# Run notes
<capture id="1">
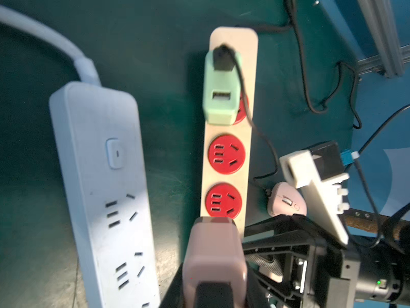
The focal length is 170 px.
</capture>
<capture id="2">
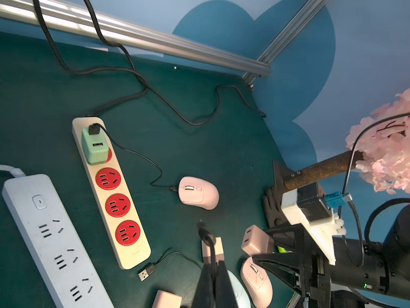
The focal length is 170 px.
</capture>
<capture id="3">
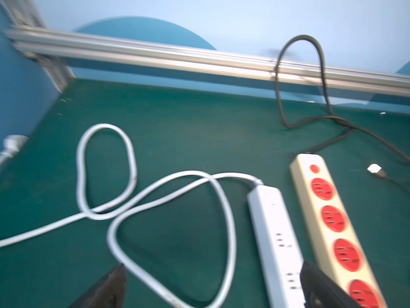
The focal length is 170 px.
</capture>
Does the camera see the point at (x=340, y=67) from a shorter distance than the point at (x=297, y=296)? No.
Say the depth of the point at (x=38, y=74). 399 mm.
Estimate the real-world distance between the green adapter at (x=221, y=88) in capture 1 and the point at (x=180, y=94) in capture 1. 56 mm.
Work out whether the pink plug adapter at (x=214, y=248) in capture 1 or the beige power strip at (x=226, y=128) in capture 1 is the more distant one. The beige power strip.
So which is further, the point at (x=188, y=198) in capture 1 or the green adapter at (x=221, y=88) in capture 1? The point at (x=188, y=198) in capture 1.
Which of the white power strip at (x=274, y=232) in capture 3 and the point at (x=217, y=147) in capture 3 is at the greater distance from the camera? The point at (x=217, y=147) in capture 3.
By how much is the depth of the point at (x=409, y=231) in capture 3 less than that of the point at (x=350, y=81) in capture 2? 292 mm.
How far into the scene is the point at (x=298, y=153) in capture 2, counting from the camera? 683 mm.
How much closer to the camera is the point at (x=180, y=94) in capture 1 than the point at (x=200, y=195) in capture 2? 195 mm.
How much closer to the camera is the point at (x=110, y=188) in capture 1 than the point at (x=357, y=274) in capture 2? 79 mm.
